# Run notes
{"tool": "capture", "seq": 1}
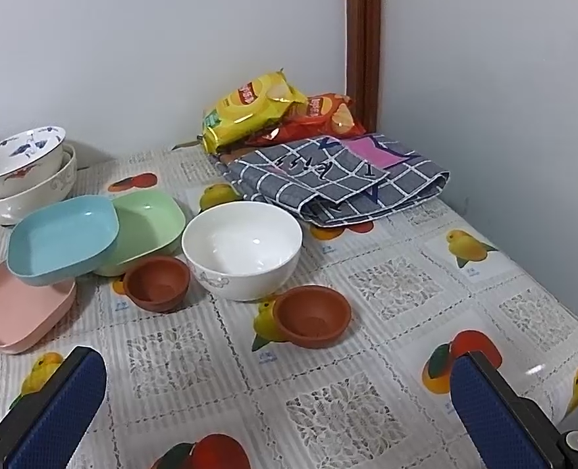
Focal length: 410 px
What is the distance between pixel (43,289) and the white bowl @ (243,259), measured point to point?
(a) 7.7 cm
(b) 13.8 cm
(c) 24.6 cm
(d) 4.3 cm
c
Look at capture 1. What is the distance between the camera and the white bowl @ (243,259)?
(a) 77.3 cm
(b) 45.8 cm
b
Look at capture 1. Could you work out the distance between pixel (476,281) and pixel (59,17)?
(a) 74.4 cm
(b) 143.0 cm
a
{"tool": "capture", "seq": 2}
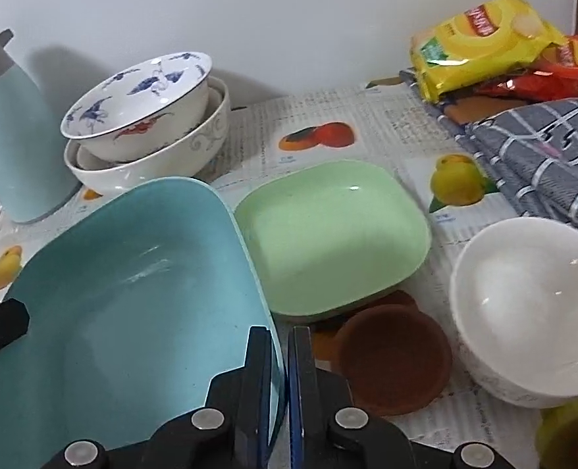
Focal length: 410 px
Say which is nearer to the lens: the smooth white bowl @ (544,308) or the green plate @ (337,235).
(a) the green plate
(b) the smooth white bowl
b
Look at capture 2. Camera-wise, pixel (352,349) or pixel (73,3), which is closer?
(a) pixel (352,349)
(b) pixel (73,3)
a
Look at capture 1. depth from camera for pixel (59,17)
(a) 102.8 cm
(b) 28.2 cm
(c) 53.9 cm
c
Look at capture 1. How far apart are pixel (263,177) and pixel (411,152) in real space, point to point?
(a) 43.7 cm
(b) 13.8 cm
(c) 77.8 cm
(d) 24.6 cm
d
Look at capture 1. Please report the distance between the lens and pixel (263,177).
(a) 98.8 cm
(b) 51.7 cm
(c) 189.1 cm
b
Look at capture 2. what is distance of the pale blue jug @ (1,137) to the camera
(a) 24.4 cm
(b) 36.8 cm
b
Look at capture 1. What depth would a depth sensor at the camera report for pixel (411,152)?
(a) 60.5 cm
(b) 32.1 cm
a
